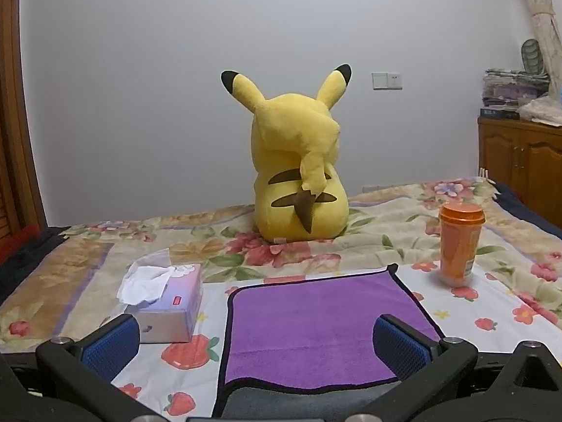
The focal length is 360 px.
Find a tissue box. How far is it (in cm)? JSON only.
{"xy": [167, 319], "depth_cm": 48.5}
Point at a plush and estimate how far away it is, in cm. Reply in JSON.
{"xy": [294, 141], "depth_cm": 80.2}
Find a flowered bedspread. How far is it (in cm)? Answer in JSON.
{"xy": [66, 297], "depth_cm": 65.0}
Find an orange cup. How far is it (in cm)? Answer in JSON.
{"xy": [460, 220], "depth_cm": 52.3}
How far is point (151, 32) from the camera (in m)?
1.61
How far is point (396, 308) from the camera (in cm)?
52.1
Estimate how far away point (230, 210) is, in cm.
115.2
